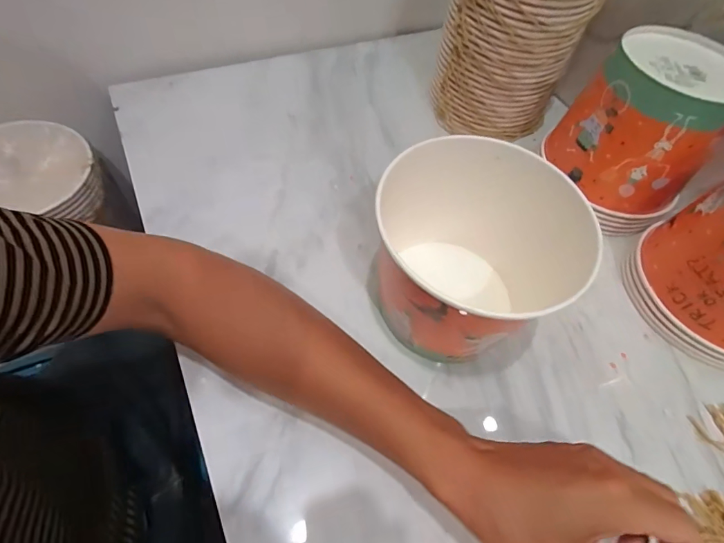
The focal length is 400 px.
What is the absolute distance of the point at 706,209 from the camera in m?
0.352

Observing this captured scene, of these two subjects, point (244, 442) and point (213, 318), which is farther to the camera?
point (244, 442)

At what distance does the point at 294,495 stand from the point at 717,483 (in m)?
0.337

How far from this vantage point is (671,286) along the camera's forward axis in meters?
0.373

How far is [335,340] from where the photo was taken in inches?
11.49

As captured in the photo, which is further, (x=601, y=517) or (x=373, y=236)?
(x=373, y=236)

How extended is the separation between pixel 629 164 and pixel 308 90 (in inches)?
15.38

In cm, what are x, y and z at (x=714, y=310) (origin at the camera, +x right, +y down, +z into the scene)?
(31.2, 3.4, 35.0)

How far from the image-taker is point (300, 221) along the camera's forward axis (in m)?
0.437

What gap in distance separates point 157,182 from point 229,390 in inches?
10.42

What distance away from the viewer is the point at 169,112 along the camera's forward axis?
51.8 cm

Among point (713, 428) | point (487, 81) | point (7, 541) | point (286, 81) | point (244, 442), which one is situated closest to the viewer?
point (7, 541)

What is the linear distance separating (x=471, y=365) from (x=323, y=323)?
151 millimetres

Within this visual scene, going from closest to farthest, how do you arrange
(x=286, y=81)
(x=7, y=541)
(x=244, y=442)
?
1. (x=7, y=541)
2. (x=244, y=442)
3. (x=286, y=81)

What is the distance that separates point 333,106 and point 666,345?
0.459 m

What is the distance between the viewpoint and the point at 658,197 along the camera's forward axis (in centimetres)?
41.9

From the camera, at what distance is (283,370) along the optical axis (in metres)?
0.275

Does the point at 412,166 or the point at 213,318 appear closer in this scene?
the point at 213,318

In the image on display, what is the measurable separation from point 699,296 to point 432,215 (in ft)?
0.812

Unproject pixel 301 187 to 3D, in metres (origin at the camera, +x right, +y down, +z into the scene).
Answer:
(-0.069, -0.097, 0.461)

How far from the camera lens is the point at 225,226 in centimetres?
43.3

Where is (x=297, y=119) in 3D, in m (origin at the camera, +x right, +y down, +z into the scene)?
(-0.082, -0.195, 0.508)

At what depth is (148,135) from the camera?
1.626 feet
